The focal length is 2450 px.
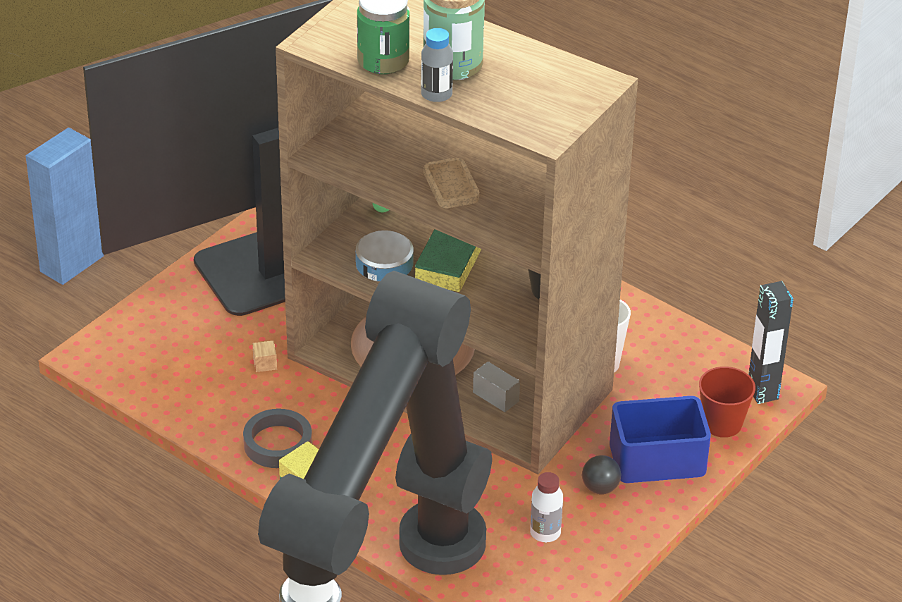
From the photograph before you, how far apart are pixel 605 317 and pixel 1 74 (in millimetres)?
2514

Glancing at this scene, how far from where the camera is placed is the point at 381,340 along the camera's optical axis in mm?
3054

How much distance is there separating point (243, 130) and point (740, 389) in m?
0.844

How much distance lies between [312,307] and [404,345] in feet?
2.357

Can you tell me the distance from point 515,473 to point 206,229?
75.21 inches

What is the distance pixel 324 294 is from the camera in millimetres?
3760

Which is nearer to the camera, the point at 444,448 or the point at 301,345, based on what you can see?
the point at 444,448

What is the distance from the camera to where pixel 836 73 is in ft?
19.077

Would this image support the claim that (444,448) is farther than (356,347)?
No

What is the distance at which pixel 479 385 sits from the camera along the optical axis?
3671mm

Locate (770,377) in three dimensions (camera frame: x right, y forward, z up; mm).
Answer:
(479, 3673, -115)

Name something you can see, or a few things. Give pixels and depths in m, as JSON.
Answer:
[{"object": "bottle", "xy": [437, 66], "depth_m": 3.253}, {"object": "bin", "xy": [659, 438], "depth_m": 3.640}]

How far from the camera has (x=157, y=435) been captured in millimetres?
3641

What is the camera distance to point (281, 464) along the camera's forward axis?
3542mm

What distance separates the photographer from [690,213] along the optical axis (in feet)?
17.755

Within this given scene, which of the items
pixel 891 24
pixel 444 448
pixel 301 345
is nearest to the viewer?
pixel 444 448

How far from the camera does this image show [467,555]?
3.419m

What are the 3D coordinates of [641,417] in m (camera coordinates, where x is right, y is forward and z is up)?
(0.281, 3.614, -0.172)
